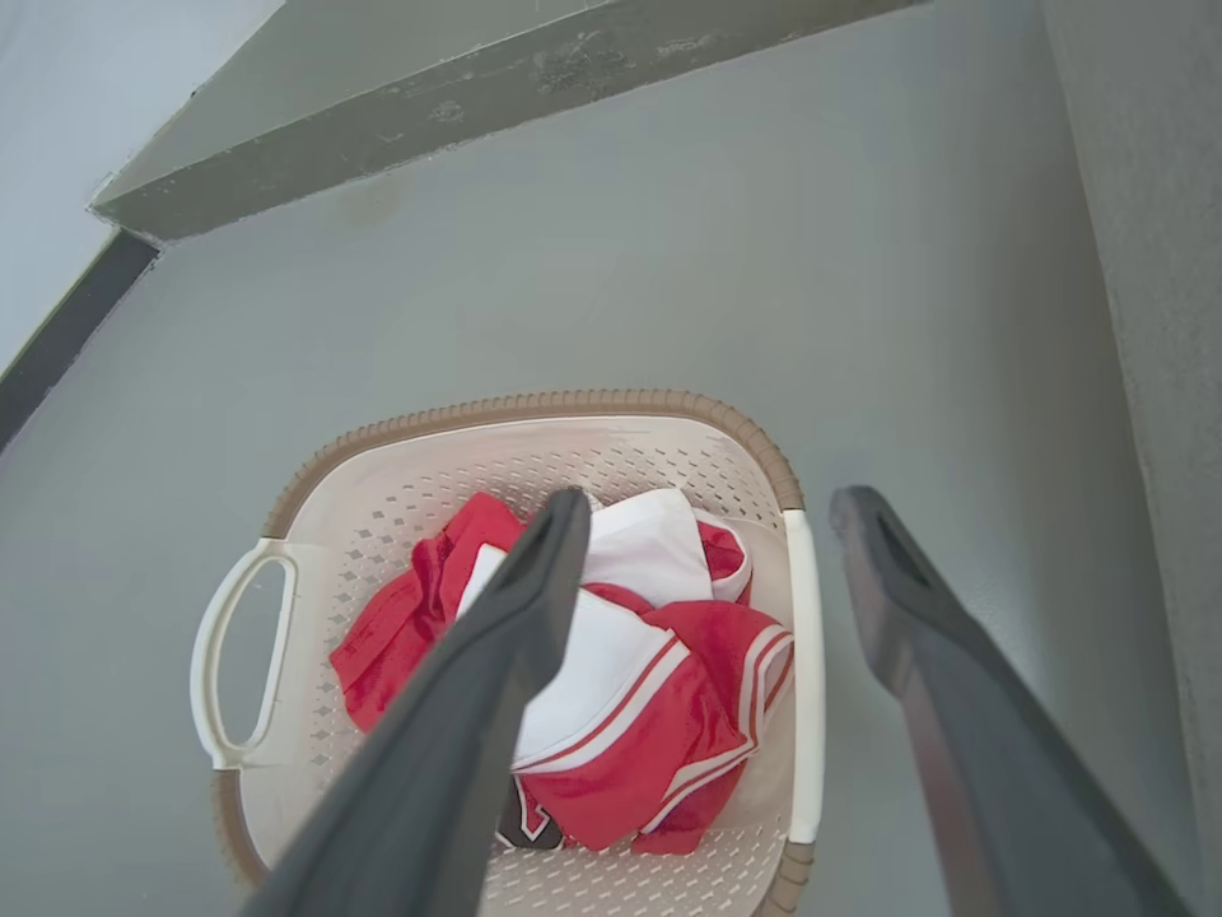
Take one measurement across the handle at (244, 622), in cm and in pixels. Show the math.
True size ≈ 10.8 cm
Edges: (216, 769), (261, 539)
Apparent size = √((261 - 216)² + (769 - 539)²) = 234 px
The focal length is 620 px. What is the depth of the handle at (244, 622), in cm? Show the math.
Depth = focal length · true size / apparent size = 620 · 10.8 / 234 = 28.6 cm
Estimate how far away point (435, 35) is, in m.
0.536
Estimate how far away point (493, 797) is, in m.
0.072
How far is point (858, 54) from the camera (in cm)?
46.3
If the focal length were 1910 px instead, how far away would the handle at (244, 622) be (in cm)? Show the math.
Depth = focal length · true size / apparent size = 1910 · 10.8 / 234 = 88.2 cm
